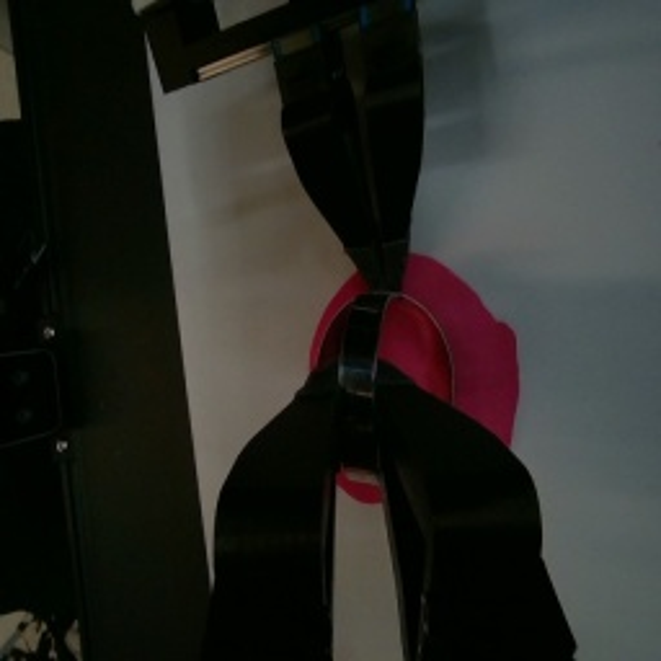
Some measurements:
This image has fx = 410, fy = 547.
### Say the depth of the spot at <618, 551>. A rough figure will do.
Roughly 18 centimeters from the viewpoint.

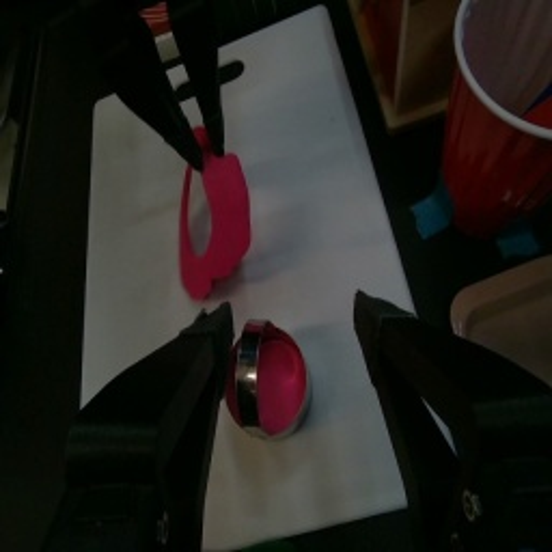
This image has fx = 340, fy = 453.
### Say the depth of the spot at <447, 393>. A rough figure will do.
Roughly 8 centimeters from the viewpoint.

